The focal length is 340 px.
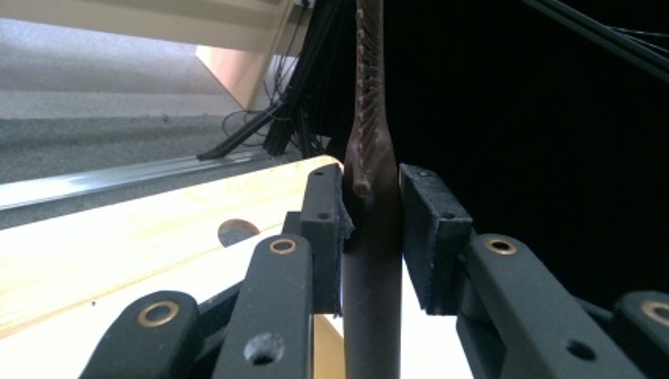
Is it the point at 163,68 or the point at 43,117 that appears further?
the point at 163,68

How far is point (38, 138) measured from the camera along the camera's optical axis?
1187 mm

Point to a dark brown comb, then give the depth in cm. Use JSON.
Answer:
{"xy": [366, 188], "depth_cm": 9.3}

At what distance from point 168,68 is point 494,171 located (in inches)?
68.03

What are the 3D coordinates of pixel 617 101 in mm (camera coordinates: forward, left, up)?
(833, -694, 216)

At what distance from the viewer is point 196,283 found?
0.293m

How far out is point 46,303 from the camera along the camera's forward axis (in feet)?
0.826

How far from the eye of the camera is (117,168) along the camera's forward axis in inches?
48.82

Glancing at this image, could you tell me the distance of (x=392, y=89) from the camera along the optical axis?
120.4cm

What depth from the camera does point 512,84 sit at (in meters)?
0.974

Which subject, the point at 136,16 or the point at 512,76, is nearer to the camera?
the point at 512,76

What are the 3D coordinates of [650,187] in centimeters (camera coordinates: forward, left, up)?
(82.6, -76.8, 0.7)

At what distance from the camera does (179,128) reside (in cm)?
154.5

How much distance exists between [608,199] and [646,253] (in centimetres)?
15.5

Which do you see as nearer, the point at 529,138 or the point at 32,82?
the point at 529,138

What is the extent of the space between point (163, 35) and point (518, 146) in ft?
4.428

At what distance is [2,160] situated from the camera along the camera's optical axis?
107.2 cm

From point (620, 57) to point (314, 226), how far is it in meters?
1.042
